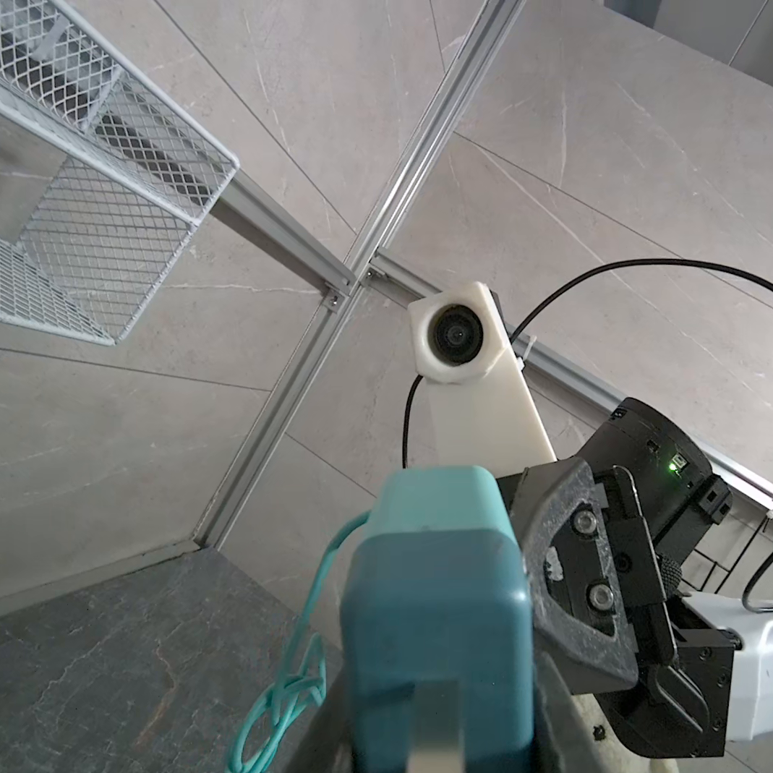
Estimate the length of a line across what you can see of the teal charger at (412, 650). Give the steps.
Real size ≈ 2.6 cm
Endpoints: (344, 653), (532, 647)
Size in the image = √((532 − 344)² + (653 − 647)²) = 188 px
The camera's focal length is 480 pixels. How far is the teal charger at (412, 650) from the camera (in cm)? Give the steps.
Depth = focal length × real size / size in the image = 480 × 2.6 / 188 = 6.6 cm
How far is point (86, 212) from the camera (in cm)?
30.0
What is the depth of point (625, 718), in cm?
23.5
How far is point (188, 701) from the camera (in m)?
0.46
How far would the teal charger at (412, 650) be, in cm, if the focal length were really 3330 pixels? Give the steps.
Depth = focal length × real size / size in the image = 3330 × 2.6 / 188 = 46.1 cm
